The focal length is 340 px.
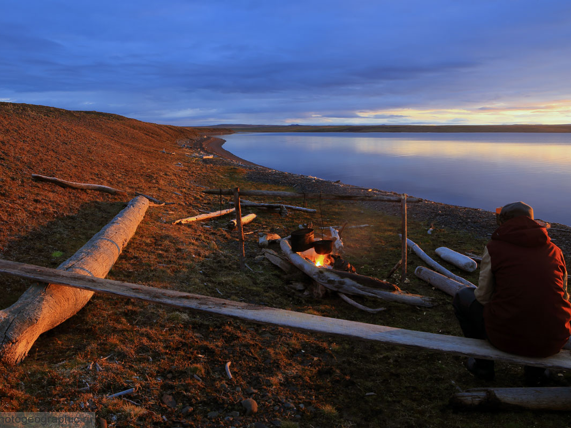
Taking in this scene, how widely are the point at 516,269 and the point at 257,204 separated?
35.5 feet

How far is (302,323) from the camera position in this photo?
14.3 ft

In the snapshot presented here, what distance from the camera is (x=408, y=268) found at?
8.87m

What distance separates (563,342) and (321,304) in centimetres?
384

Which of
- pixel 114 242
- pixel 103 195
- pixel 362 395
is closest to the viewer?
pixel 362 395

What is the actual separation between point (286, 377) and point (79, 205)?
8.79 m

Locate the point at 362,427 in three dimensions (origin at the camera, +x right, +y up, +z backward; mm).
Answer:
(819, -2284, -3646)

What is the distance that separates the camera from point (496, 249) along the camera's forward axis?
149 inches

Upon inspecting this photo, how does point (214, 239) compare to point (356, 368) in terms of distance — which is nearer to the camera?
point (356, 368)

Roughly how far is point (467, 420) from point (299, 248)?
4.63 metres

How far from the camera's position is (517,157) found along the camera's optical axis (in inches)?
1887

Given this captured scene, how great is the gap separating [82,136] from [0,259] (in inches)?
753

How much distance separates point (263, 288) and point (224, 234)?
12.4 ft

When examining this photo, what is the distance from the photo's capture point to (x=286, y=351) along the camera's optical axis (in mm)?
4953

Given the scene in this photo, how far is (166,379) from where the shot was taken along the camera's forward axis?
3.99 meters

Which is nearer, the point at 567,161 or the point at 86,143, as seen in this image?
the point at 86,143

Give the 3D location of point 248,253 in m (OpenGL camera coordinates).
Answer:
(-1.00, -1.07, -9.23)

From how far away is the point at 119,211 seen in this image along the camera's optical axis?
35.0 feet

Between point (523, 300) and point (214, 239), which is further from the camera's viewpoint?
point (214, 239)

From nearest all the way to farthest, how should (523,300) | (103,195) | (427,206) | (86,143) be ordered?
(523,300)
(103,195)
(427,206)
(86,143)

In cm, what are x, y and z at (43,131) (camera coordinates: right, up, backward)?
(-1278, 434, -1788)

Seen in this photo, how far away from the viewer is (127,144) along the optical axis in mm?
28113

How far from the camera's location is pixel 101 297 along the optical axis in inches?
221
